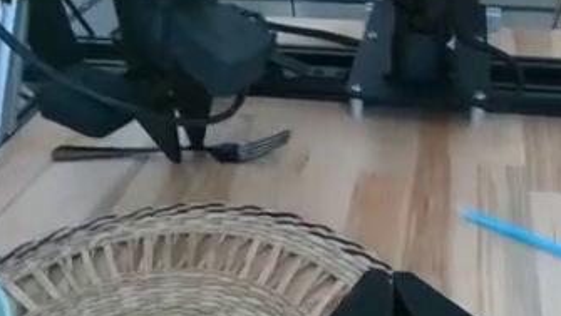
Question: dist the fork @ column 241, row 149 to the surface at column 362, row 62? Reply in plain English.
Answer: Straight-line distance, the fork @ column 241, row 149 to the surface at column 362, row 62: 15.3 centimetres.

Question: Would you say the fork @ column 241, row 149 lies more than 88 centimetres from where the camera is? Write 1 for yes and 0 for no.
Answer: 0

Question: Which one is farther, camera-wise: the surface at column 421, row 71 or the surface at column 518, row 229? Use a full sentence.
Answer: Looking at the surface at column 421, row 71 and the surface at column 518, row 229, the one further back is the surface at column 421, row 71.

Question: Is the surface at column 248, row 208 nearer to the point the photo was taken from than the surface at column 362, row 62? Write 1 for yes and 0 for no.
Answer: 1

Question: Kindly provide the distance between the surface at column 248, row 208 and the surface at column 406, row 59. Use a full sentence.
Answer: As the crow flies, the surface at column 248, row 208 to the surface at column 406, row 59 is 20.5 centimetres.

